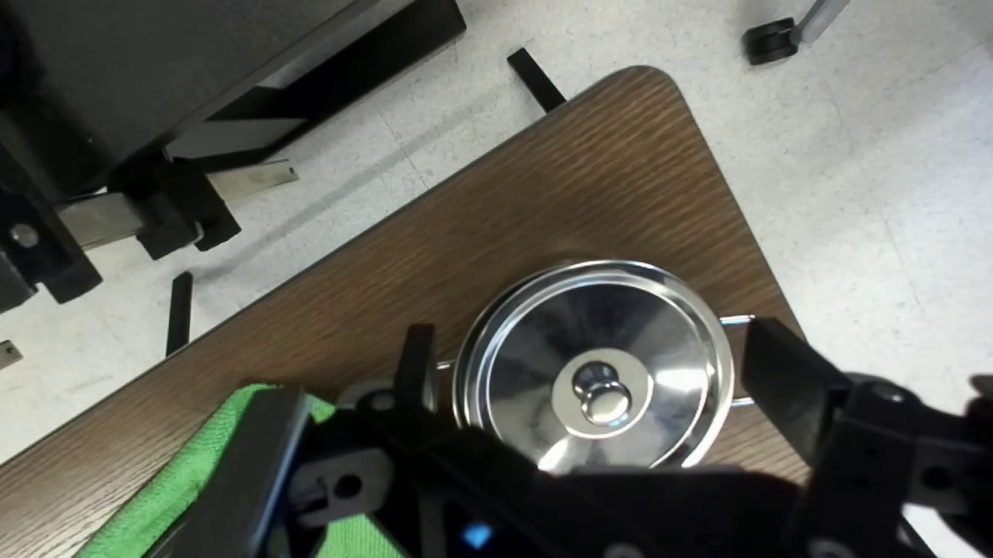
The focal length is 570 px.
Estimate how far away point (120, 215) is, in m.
0.23
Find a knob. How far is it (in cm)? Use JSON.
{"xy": [605, 400], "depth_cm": 20.8}
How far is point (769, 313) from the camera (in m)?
0.24
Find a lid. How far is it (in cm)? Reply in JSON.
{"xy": [544, 334], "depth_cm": 20.9}
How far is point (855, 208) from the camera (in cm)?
92.7
